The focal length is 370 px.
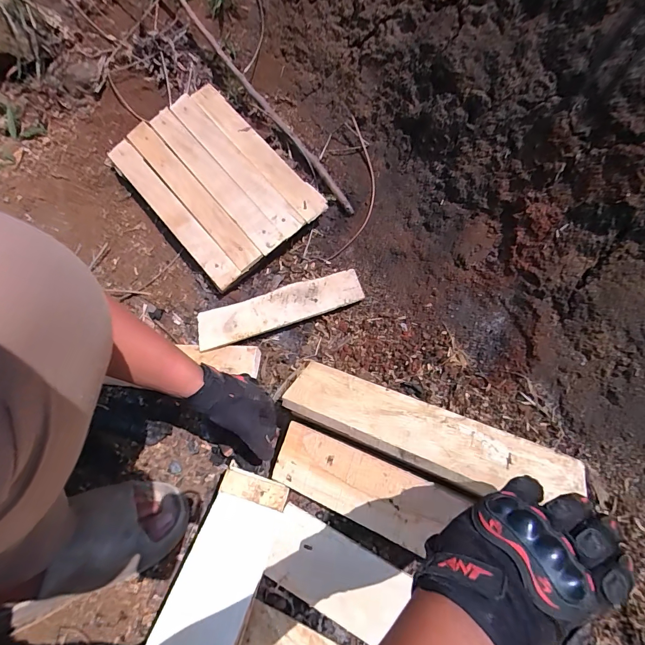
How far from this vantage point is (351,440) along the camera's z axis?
565mm

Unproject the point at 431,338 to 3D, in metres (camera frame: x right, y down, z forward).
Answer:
(0.185, 0.026, 0.622)

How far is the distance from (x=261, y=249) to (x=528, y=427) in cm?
54.0

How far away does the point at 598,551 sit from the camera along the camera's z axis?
283 mm

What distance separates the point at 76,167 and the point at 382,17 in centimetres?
73.4

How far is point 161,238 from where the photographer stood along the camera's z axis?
795 mm

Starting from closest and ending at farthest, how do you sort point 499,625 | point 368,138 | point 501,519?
1. point 499,625
2. point 501,519
3. point 368,138

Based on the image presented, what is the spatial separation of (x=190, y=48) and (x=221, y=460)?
96.7 centimetres

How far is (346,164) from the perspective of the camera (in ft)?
2.474

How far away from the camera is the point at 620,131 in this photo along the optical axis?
1.604 feet

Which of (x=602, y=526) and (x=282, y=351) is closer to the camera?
(x=602, y=526)

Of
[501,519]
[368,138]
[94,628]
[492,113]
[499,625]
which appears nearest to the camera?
[499,625]

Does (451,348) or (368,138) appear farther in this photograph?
(368,138)

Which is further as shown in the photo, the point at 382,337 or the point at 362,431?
the point at 382,337

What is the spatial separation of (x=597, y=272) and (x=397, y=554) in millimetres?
481

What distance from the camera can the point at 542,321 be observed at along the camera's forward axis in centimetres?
55.7

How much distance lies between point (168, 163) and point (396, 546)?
83.1 cm

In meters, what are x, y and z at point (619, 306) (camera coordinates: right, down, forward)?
(0.407, -0.023, 0.505)

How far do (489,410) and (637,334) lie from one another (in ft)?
0.708

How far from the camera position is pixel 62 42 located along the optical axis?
89.2 centimetres

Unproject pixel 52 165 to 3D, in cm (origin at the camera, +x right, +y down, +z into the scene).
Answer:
(-63.5, -36.9, 86.8)

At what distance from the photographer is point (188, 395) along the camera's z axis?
18.62 inches

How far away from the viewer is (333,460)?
534 millimetres
